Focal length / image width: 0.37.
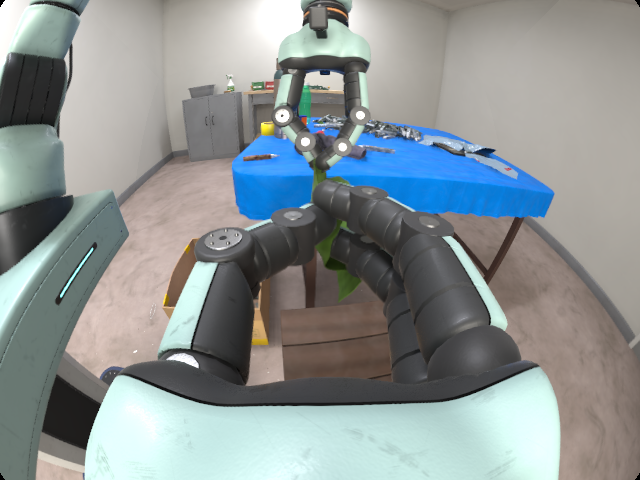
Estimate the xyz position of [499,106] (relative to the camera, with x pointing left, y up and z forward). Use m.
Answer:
(-2.231, 1.659, 2.042)

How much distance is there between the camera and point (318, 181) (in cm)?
24.3

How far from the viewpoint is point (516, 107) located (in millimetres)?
1788

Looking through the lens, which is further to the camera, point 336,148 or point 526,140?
point 526,140

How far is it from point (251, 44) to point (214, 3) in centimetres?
93.9

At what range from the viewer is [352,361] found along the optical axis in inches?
18.50

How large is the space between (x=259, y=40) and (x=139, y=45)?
1.63 metres

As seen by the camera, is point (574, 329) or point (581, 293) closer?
point (574, 329)

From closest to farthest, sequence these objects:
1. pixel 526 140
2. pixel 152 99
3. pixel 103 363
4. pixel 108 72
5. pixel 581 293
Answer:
1. pixel 103 363
2. pixel 581 293
3. pixel 108 72
4. pixel 526 140
5. pixel 152 99

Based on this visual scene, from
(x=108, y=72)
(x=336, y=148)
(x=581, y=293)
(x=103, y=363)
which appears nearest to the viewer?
(x=336, y=148)

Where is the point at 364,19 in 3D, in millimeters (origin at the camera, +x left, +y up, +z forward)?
(-642, 3179, 2356)

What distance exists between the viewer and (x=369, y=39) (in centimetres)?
256.3

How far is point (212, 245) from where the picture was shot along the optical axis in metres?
0.09

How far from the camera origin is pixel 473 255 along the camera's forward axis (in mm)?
1223

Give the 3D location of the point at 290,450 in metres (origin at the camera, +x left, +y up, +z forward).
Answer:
(0.003, -0.024, 0.020)

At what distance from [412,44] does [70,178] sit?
14.868 feet

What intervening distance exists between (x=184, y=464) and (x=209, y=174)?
288.9 cm

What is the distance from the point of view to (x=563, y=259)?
146.6cm

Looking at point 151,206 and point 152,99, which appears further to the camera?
point 152,99

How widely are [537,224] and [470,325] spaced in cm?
289.6

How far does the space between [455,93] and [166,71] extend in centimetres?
436.6

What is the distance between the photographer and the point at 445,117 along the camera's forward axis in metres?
3.17

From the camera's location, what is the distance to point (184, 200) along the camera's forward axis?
1.97m
